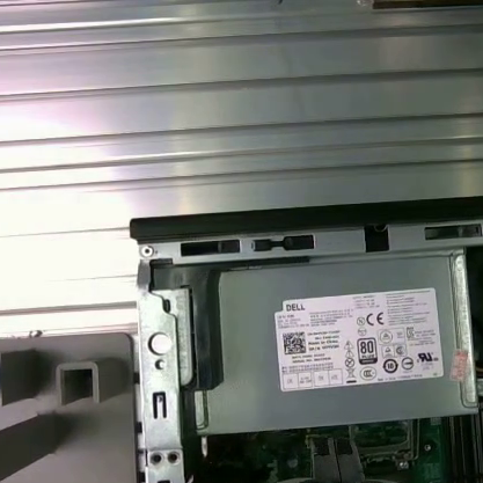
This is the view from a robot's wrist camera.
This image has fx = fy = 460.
Physically, the white sticker seen at [365, 338] is about 3.0 inches in length.
The estimated width of the white sticker seen at [365, 338] is 1.6 inches.
Along the camera's viewing axis, the white sticker seen at [365, 338] is 8.5 inches out.
